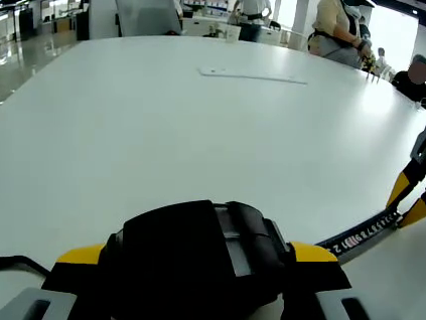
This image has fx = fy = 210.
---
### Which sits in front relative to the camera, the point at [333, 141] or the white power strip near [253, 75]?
Going with the point at [333, 141].

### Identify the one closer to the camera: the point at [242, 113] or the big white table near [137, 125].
Closer: the big white table near [137, 125]

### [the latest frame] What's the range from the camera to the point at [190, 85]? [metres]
I'd estimate 0.397 m.

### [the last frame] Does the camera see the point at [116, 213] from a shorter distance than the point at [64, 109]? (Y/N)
Y.

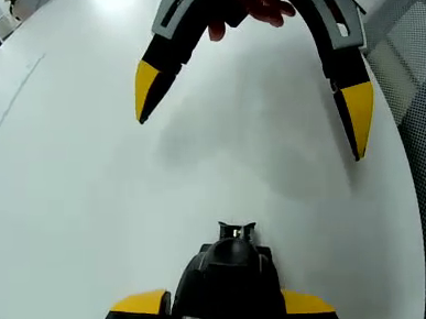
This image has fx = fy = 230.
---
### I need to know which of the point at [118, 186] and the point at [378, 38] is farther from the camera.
My answer is the point at [378, 38].

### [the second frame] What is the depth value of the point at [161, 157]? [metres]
Around 0.202 m.

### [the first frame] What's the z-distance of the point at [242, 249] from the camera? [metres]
0.067 m or so.

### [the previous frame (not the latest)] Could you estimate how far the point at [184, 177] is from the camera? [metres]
0.208 m or so.

